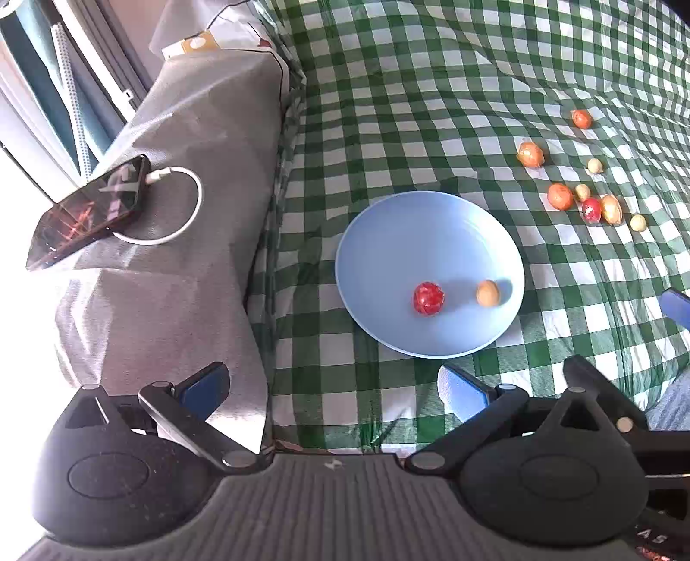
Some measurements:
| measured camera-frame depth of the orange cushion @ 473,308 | can't see any orange cushion |
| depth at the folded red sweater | folded red sweater not visible |
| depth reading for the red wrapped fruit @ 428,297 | 0.292 metres |
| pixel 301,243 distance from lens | 0.373 metres |
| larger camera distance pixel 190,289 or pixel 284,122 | pixel 284,122 |
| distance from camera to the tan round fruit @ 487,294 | 0.289 metres |
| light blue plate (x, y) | 388,241 |
